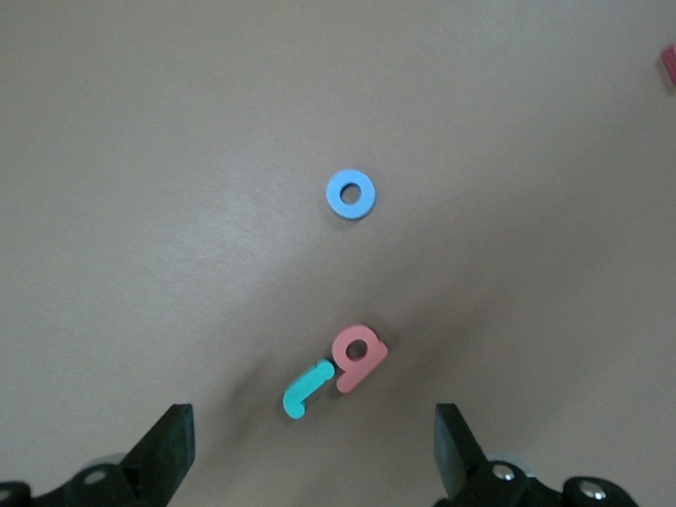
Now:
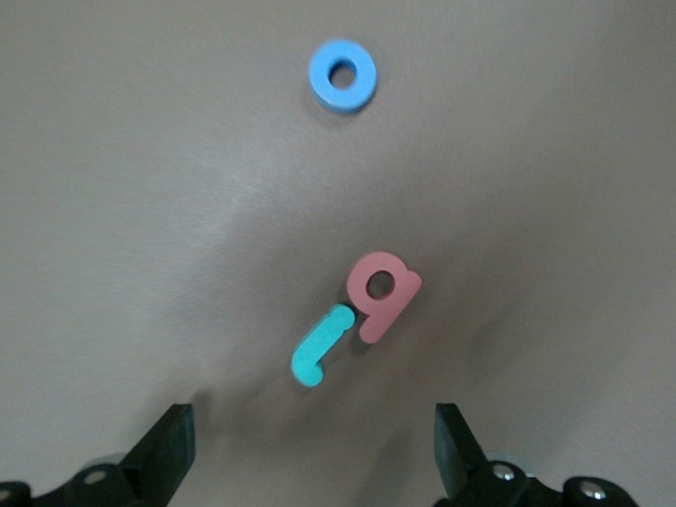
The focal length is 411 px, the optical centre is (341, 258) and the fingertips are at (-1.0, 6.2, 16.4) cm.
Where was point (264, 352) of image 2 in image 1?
[262, 389]
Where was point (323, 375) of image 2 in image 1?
[306, 411]
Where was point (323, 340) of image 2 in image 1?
[308, 385]
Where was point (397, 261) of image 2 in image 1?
[372, 334]
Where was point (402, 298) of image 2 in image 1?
[372, 362]
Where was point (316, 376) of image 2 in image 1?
[300, 411]
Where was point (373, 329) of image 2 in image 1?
[347, 382]
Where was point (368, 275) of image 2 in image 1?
[348, 341]
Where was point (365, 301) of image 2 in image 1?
[344, 360]
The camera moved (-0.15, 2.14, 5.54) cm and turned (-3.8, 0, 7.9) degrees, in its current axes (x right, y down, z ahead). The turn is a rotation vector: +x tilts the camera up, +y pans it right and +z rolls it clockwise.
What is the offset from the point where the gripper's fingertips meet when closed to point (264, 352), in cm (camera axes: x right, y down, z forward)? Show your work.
Same point in image 1: (262, 389)
Lens distortion: small
Corrected for the turn = (262, 389) rotated by (3.8, 0, -7.9) degrees = (280, 369)
Disparity in y = 369 - 352 = 17 px
Pixels from centre = 369 - 258 = 111 px
Depth = (focal length × move down - pixels from centre × move ahead) / disparity = (411 × 2.14 - 111 × 5.54) / 17 = (879.54 - 614.94) / 17 = 264.6 / 17 = 15.6 cm
Right of the camera = (x - centre x) × depth / focal length = (264 - 341) × 15.6 / 411 = -2.9 cm
Down from the camera = (y - centre y) × depth / focal length = (352 - 258) × 15.6 / 411 = 3.6 cm
Offset = (right, down, depth) - fingertips = (-2.9, 3.6, 15.6) - (-1.0, 6.2, 16.4) = (-1.9, -2.6, -0.8) cm
Is that point where the fingertips would close? no
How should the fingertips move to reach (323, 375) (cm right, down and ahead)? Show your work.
Same point in image 1: (306, 411)
Lens distortion: small, but the parallax is too slight for a reliable depth
Depth ≈ 16.1 cm
Right of the camera = (x - centre x) × depth / focal length = (323 - 341) × 16.1 / 411 = -0.7 cm
Down from the camera = (y - centre y) × depth / focal length = (375 - 258) × 16.1 / 411 = 4.6 cm
Offset = (right, down, depth) - fingertips = (-0.7, 4.6, 16.1) - (-1.0, 6.2, 16.4) = (0.3, -1.6, -0.3) cm
Is that point where the fingertips would close? maybe
